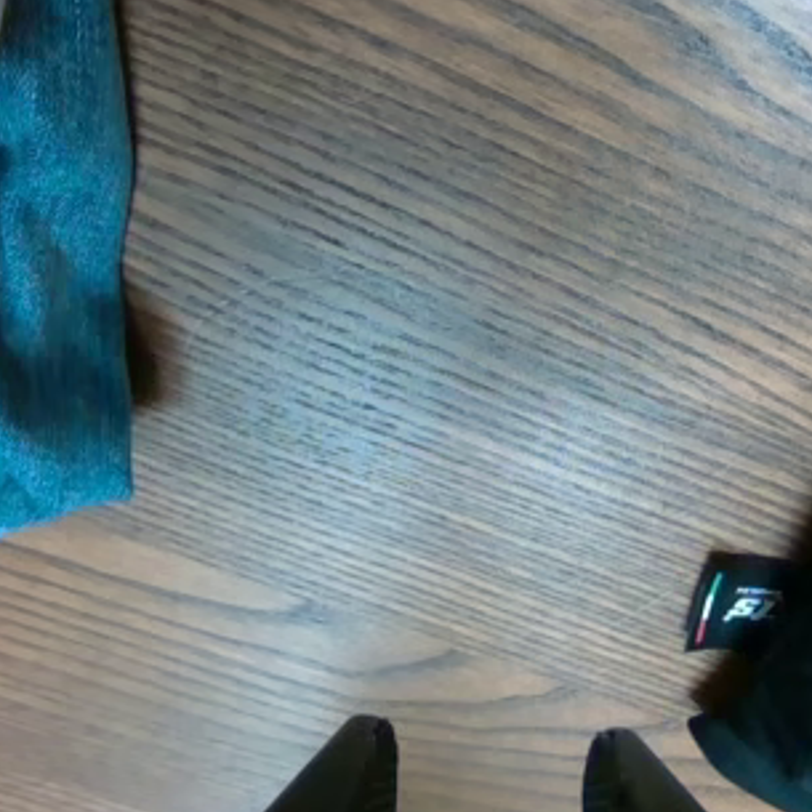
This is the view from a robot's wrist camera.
Q1. Check whether the small tag measures more than 4 cm from side to side.
A1. no

